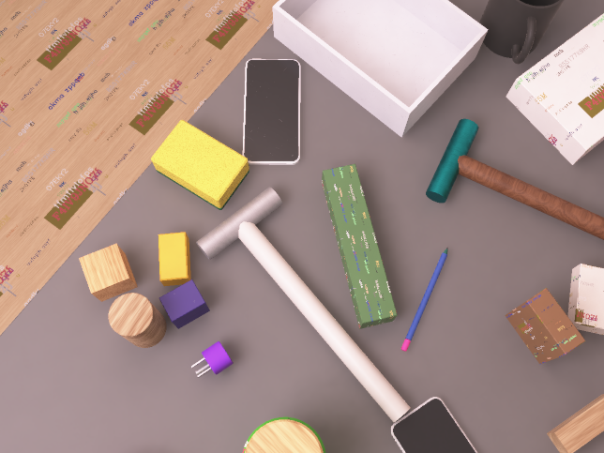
[request] Give the 3D distance separating the box located at (x=545, y=327) and the spot at (x=279, y=111). Give it in cm. Digits only.
[reply] 41.6
[request] Which one is more in the foreground, the spot at (x=564, y=427) or the spot at (x=279, y=111)?
[reply] spot at (x=564, y=427)
[request] Range to the block located at (x=184, y=304)? Give it in cm. Digits only.
[reply] 77.1
